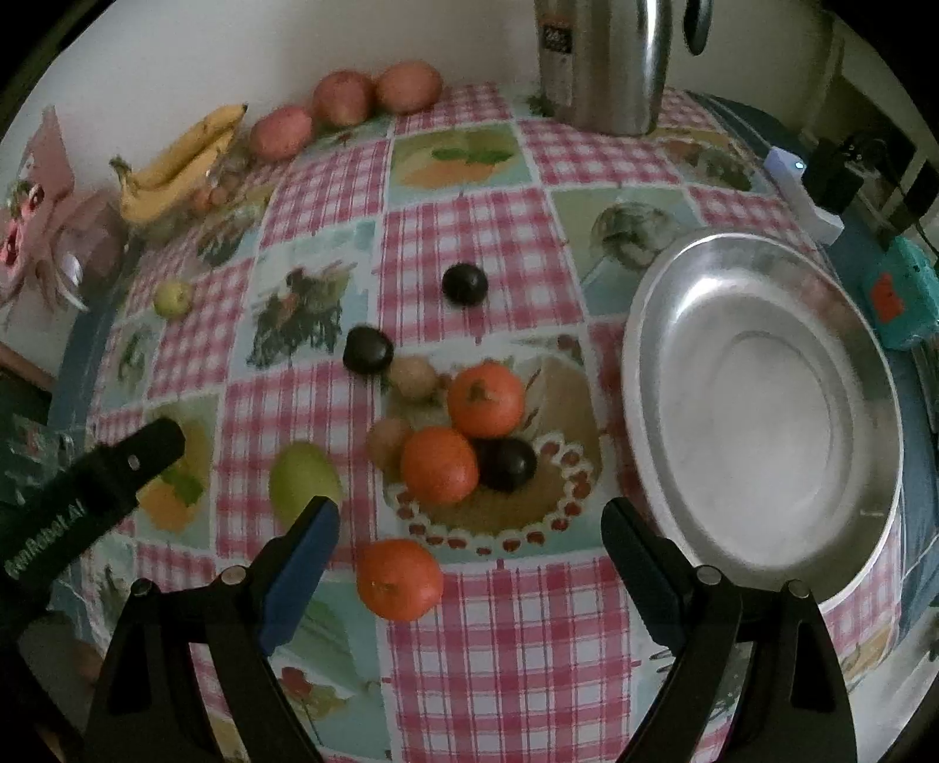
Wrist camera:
- Report x, y, z in cm for the tangerine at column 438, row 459, relative to the camera, with axes x right, y down, z forward.
= (-1.2, 2.4, 15.0)
